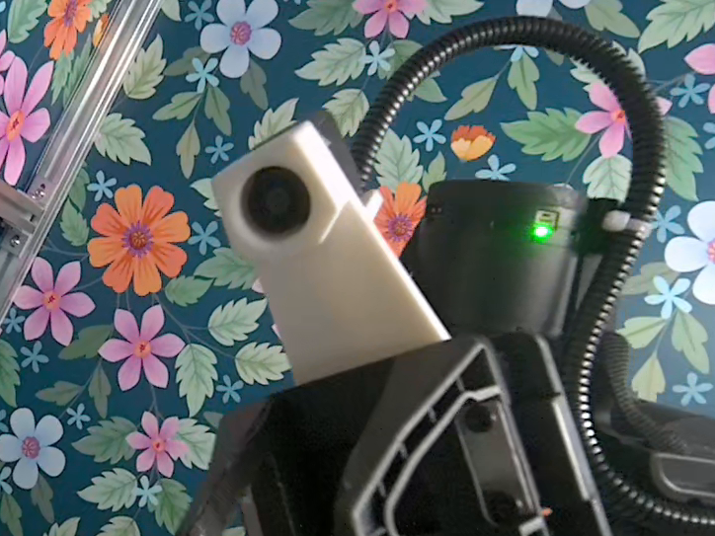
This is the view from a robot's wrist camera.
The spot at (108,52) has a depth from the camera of 73 cm.
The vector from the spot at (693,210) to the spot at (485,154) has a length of 19 cm.
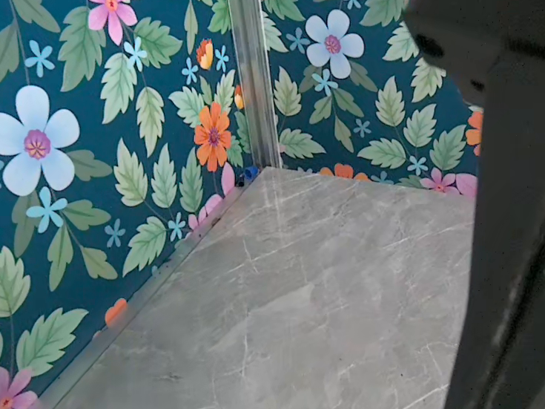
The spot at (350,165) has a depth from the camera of 81 cm.
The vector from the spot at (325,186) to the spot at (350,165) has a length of 10 cm.
